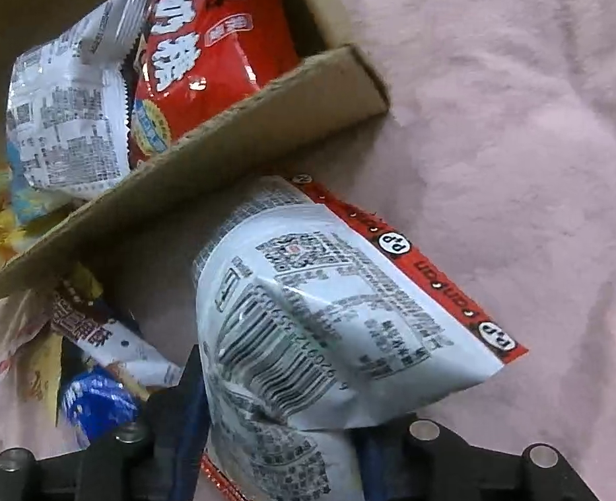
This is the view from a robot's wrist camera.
Given the white printed bag near (70, 117) and the spot at pixel (358, 443), return the one farther from the camera.
the white printed bag near (70, 117)

Give me the range from the camera to the red packet near (206, 55). In inches, please.
4.8 inches

Report the depth difference of the spot at pixel (369, 8) with respect to the spot at pixel (438, 307). In inches, please.
3.3 inches

Find the real distance, not the image one, between the white printed bag near (70, 117) and the red packet near (206, 55). In inches, please.
2.8 inches

From the spot at pixel (536, 408), how far is the spot at pixel (207, 225) in inches?
5.9 inches

In terms of distance to the camera, which is greater: the spot at pixel (30, 90) or the spot at pixel (536, 408)?
the spot at pixel (30, 90)

Guess how far the spot at pixel (186, 248) is from the lens. In inches, please.
7.2 inches

Need depth of the spot at pixel (207, 225) from the camera. In inches, please.
7.1 inches

